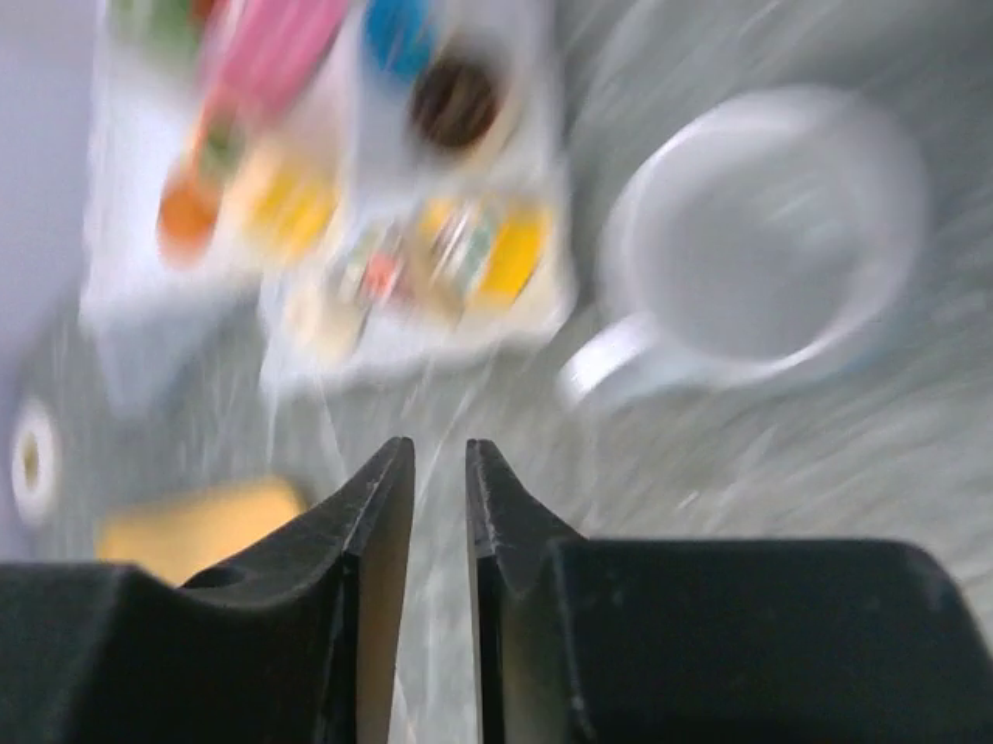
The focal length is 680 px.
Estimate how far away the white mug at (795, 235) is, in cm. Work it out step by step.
True size ~ 13.7 cm
Edges: (599, 260), (929, 218)
Size in pixels = sqrt((929 - 599)**2 + (260 - 218)**2) = 333 px
Distance = focal length * true size / size in pixels = 680 * 13.7 / 333 = 28.0 cm
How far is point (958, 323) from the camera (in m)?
0.244
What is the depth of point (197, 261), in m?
0.317
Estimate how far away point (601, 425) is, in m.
0.329
